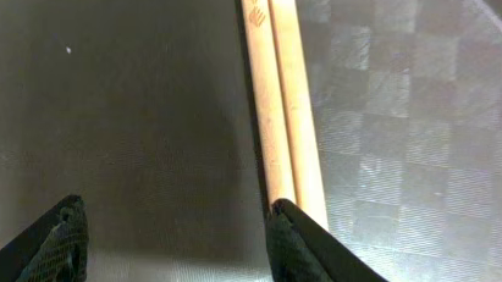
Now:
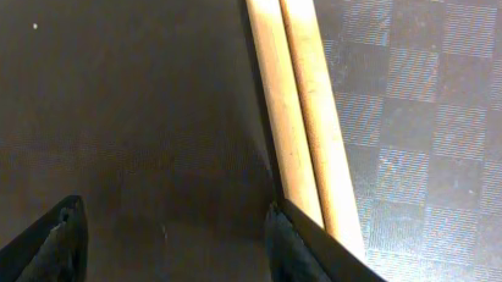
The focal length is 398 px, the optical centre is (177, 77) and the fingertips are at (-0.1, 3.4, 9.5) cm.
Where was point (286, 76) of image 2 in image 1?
[273, 95]
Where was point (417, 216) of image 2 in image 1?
[392, 214]
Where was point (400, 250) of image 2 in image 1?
[377, 244]
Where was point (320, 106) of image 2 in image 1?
[300, 121]
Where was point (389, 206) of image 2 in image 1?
[368, 206]
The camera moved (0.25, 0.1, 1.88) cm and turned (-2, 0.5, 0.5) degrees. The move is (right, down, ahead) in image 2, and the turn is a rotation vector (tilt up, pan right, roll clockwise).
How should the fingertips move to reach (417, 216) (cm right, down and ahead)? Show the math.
Same point in image 1: (392, 214)
Lens distortion: small
Corrected for the turn = (392, 214) rotated by (2, -0.5, -0.5) degrees = (386, 196)
Parallax in x = 386 - 417 = -31 px
Pixels from centre = 386 - 177 = 209 px
Depth = (focal length × move right - pixels from centre × move ahead) / parallax = (398 × 0.25 - 209 × 1.88) / (-31) = (99.5 - 392.92) / (-31) = -293.42 / (-31) = 9.5 cm
Right of the camera = (x - centre x) × depth / focal length = (417 - 177) × 9.5 / 398 = 5.7 cm
Down from the camera = (y - centre y) × depth / focal length = (216 - 77) × 9.5 / 398 = 3.3 cm
Offset = (right, down, depth) - fingertips = (5.7, 3.3, 9.5) - (-0.1, 3.4, 9.5) = (5.8, -0.1, 0.0) cm
Would the fingertips close on that exact spot? no
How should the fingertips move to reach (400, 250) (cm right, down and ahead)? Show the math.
Same point in image 1: (377, 244)
Lens distortion: small
Corrected for the turn = (377, 244) rotated by (2, -0.5, -0.5) degrees = (371, 226)
Parallax in x = 371 - 400 = -29 px
Pixels from centre = 371 - 177 = 194 px
Depth = (focal length × move right - pixels from centre × move ahead) / parallax = (398 × 0.25 - 194 × 1.88) / (-29) = (99.5 - 364.72) / (-29) = -265.22 / (-29) = 9.1 cm
Right of the camera = (x - centre x) × depth / focal length = (400 - 177) × 9.1 / 398 = 5.1 cm
Down from the camera = (y - centre y) × depth / focal length = (250 - 77) × 9.1 / 398 = 4.0 cm
Offset = (right, down, depth) - fingertips = (5.1, 4.0, 9.1) - (-0.1, 3.4, 9.5) = (5.2, 0.6, -0.4) cm
Would the fingertips close on that exact spot? no
